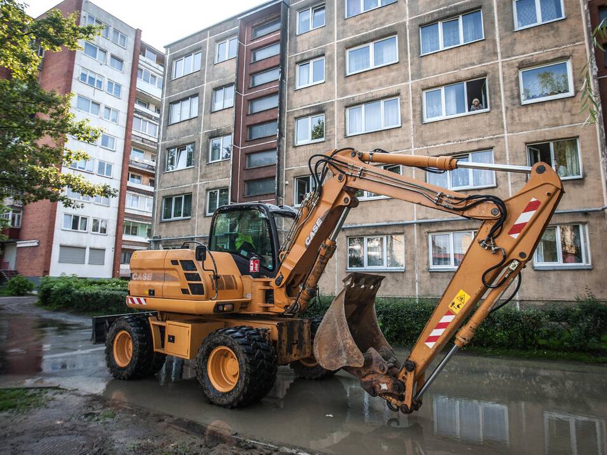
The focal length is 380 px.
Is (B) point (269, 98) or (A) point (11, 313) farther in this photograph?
(B) point (269, 98)

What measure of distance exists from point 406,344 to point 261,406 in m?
5.98

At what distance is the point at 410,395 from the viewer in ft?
14.4

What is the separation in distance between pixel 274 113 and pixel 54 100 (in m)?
10.8

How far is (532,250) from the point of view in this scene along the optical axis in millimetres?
3995

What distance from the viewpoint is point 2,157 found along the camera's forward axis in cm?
1244

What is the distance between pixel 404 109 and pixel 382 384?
548 inches

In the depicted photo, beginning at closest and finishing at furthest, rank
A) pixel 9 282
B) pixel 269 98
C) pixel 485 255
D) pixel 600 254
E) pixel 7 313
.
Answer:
pixel 485 255 → pixel 600 254 → pixel 7 313 → pixel 269 98 → pixel 9 282

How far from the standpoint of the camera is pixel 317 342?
499cm

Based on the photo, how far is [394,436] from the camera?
4398 millimetres

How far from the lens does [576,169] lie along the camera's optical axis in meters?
12.9

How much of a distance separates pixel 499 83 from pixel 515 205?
1251cm

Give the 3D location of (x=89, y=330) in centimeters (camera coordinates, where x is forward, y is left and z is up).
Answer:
(1282, 707, -342)

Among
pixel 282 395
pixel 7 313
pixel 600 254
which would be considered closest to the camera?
pixel 282 395

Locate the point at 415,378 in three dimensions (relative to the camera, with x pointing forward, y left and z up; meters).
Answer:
(4.44, -1.31, -1.76)

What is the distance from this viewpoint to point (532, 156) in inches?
542

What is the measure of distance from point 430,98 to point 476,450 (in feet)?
47.8

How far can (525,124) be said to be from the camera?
13673 mm

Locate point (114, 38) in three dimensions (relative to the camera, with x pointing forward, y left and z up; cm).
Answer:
(3652, 1785, 1787)

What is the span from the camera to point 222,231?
7.28 m

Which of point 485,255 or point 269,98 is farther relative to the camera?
point 269,98

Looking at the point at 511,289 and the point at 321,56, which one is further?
the point at 321,56

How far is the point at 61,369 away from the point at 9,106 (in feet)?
30.9
